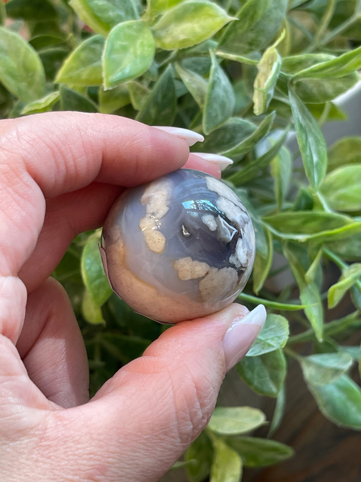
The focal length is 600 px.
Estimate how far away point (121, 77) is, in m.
0.16
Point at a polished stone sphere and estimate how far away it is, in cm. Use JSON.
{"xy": [178, 247], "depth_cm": 16.2}
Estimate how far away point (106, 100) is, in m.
0.20
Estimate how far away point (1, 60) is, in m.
0.20
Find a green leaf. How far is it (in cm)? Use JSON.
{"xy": [309, 142], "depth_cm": 17.4}
